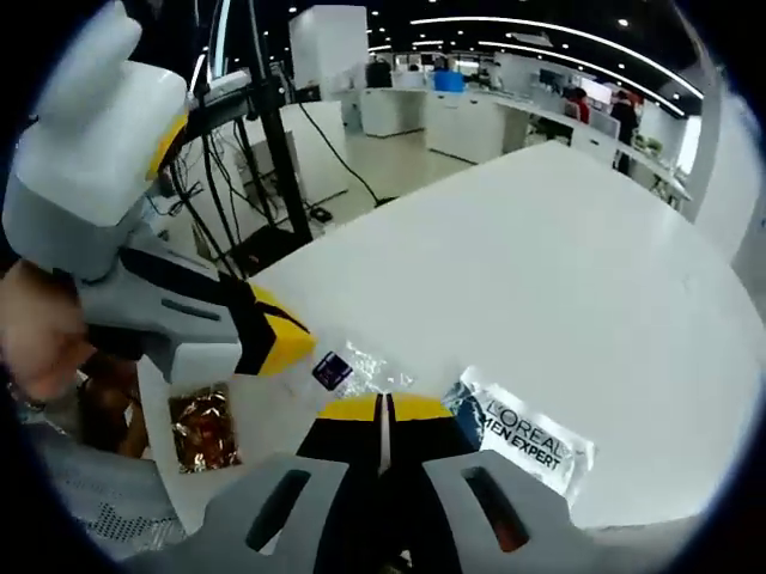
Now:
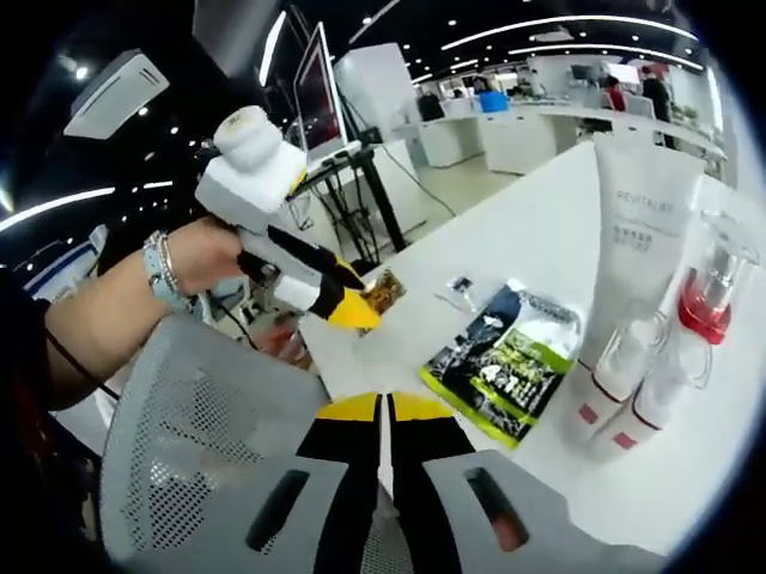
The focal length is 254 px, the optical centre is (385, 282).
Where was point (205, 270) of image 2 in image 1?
moved
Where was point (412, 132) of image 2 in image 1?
[353, 96]
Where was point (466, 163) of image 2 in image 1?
[402, 136]
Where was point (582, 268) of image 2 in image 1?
[581, 347]
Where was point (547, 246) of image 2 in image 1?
[529, 294]
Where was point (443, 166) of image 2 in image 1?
[376, 136]
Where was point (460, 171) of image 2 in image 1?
[393, 144]
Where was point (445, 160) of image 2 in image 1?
[381, 130]
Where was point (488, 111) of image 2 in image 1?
[441, 90]
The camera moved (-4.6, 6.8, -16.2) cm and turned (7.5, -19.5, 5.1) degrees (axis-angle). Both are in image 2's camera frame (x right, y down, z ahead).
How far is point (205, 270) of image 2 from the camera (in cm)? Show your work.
Same point in image 1: it moved, so can't triangulate
Estimated depth ~ 16.3 cm
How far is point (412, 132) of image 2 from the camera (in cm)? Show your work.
Same point in image 1: (353, 96)
Lens distortion: too large to triangulate
Estimated depth ~ 350.6 cm
